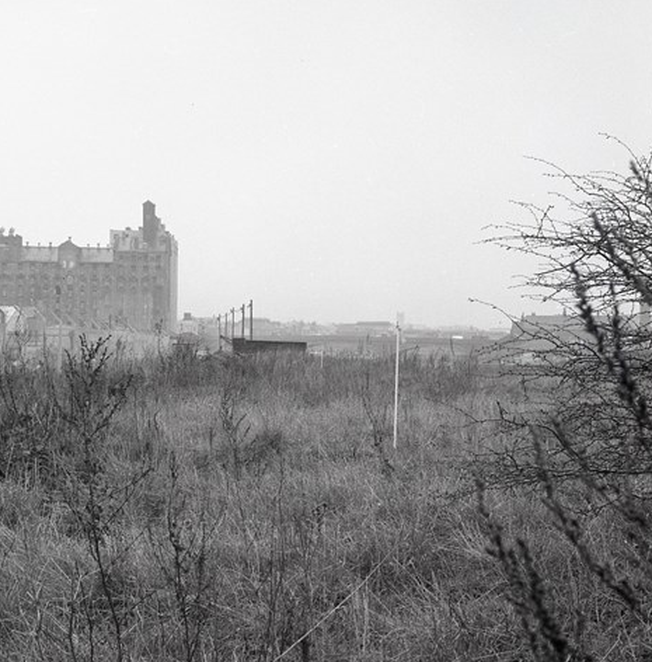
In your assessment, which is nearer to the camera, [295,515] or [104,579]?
[104,579]

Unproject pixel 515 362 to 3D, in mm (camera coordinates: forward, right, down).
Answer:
(4399, 989, 168)

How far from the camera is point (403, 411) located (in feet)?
30.9

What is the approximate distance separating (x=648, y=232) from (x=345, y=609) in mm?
1935

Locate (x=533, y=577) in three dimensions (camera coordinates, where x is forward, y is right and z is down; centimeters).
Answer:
(107, 27, 32)

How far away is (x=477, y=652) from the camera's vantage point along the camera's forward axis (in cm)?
293

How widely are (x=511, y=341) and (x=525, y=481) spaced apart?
668 millimetres

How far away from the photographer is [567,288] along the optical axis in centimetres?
358

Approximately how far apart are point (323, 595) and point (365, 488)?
1.92 meters

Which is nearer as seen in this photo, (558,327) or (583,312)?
(583,312)

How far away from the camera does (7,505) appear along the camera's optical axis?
496 cm

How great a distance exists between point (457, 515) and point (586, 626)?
1.48 meters

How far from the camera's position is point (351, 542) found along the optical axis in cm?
415

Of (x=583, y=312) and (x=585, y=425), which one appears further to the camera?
(x=585, y=425)

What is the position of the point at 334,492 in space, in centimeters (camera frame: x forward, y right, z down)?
(527, 5, 103)

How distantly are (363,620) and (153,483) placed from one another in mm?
2726

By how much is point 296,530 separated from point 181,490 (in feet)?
4.93

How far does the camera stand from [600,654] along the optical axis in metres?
2.89

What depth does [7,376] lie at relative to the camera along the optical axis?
655cm

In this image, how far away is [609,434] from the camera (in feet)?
12.3

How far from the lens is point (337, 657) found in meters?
2.88

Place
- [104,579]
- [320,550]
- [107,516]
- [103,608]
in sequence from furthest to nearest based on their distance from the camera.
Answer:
[107,516] > [320,550] > [103,608] > [104,579]

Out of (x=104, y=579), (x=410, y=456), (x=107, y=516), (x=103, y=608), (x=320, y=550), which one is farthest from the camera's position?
(x=410, y=456)
